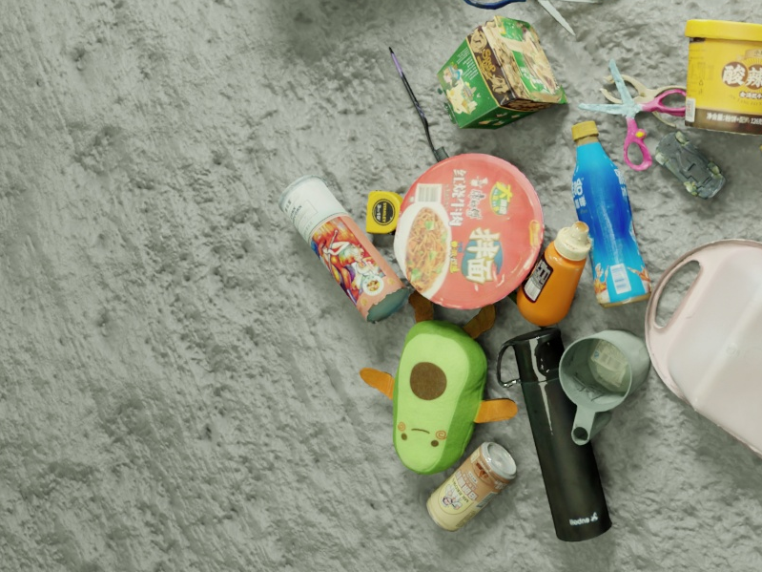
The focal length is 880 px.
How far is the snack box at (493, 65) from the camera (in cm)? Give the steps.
Edges: (438, 90), (543, 48)
True span across the line of sight ≈ 13.8 cm
Span in the image = √((543 − 438)² + (90 − 48)²) = 113 px
Depth = focal length × true span / span in the image = 880 × 13.8 / 113 = 107.5 cm
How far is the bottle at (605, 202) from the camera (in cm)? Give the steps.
Edges: (583, 121), (626, 303)
True span across the line of sight ≈ 22.1 cm
Span in the image = √((626 − 583)² + (303 − 121)²) = 187 px
Depth = focal length × true span / span in the image = 880 × 22.1 / 187 = 104.0 cm
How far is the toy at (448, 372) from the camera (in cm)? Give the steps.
Edges: (419, 293), (419, 474)
True span across the line of sight ≈ 22.9 cm
Span in the image = 474 − 293 = 181 px
Depth = focal length × true span / span in the image = 880 × 22.9 / 181 = 111.3 cm
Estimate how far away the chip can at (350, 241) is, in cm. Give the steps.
Edges: (293, 182), (395, 313)
True span across the line of sight ≈ 22.0 cm
Span in the image = √((395 − 293)² + (313 − 182)²) = 166 px
Depth = focal length × true span / span in the image = 880 × 22.0 / 166 = 116.6 cm
